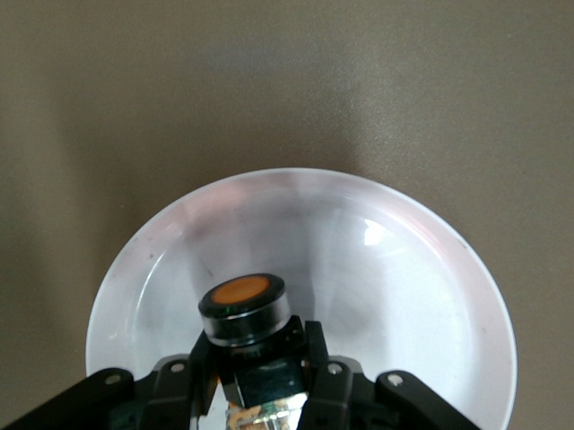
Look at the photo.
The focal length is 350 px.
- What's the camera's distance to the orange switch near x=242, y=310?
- 0.127m.
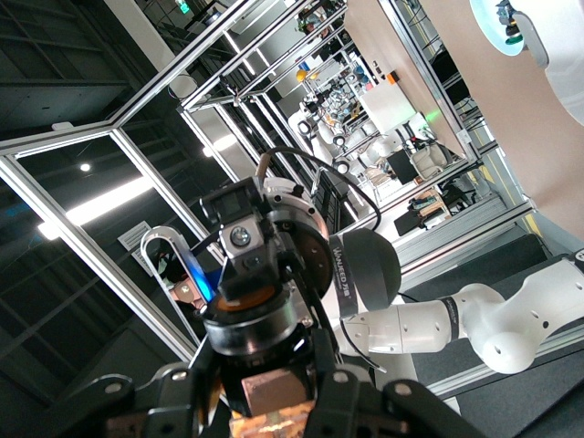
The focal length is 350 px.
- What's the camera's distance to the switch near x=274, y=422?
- 0.134m.
